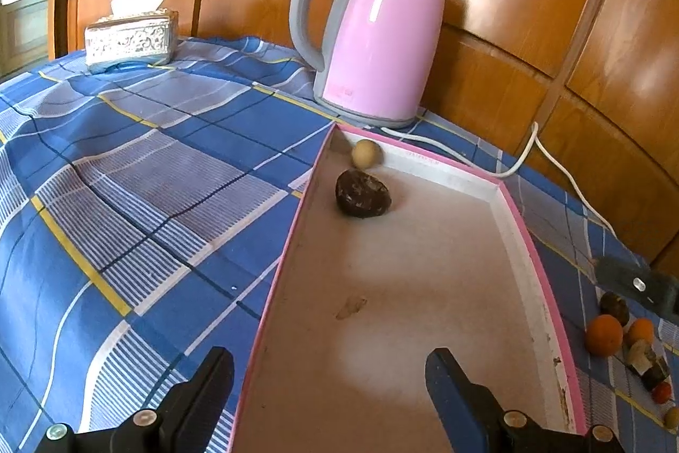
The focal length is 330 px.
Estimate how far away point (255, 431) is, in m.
0.129
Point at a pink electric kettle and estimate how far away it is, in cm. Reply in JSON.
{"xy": [380, 41], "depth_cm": 30.5}
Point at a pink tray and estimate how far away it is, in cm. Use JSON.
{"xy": [338, 427], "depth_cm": 13.8}
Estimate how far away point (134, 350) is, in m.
0.140
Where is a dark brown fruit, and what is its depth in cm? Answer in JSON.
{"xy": [362, 196], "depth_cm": 23.3}
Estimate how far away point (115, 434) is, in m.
0.060
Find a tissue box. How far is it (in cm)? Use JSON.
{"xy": [145, 38], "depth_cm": 40.0}
